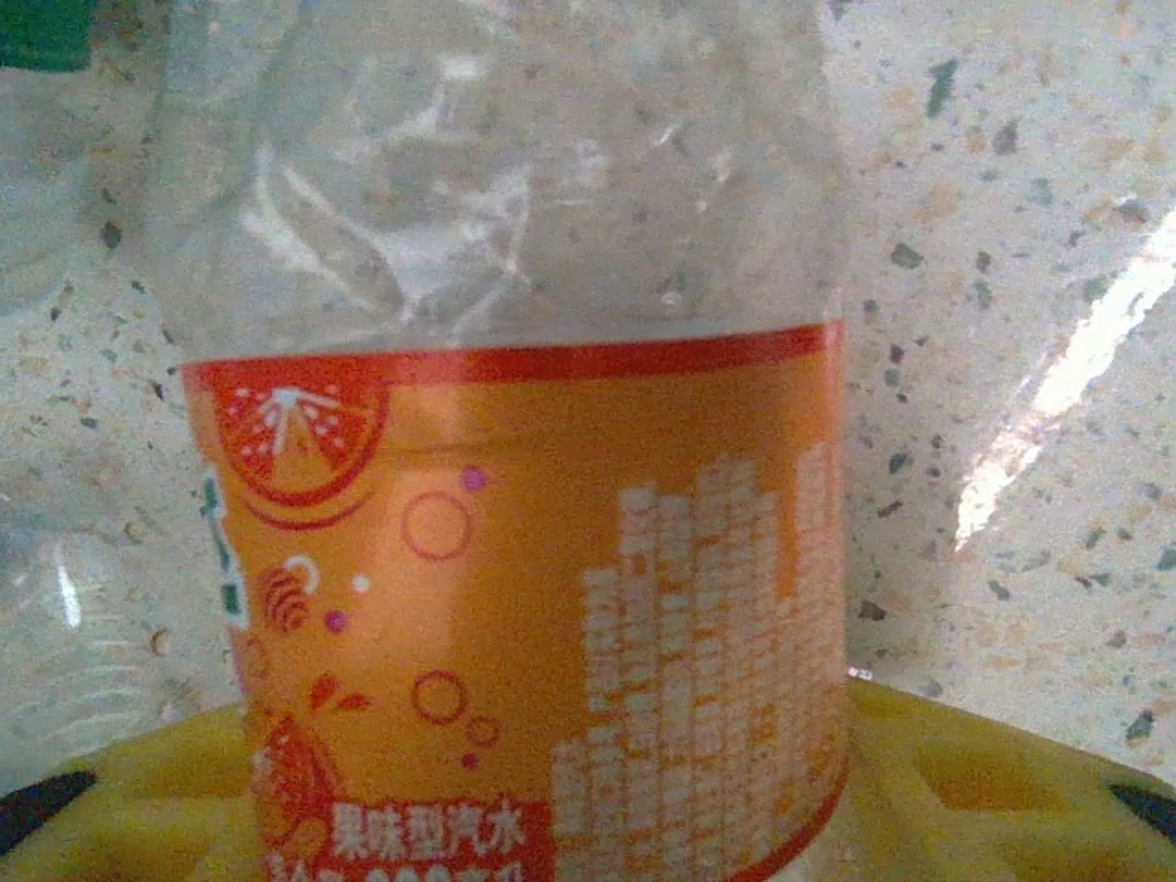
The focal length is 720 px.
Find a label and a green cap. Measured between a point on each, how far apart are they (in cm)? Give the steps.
Label: at (528, 592), depth ~ 4.9 cm
Green cap: at (43, 32), depth ~ 6.8 cm
Offset in the image plane ~ 6.9 cm
Depth offset = 6.8 - 4.9 = 1.9 cm
Straight-line distance = sqrt(offset in the image plane**2 + depth offset**2) = sqrt(6.9**2 + 1.9**2) = 7.2 cm
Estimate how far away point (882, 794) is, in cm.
6.2
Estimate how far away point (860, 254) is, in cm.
8.0
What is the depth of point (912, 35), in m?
0.073
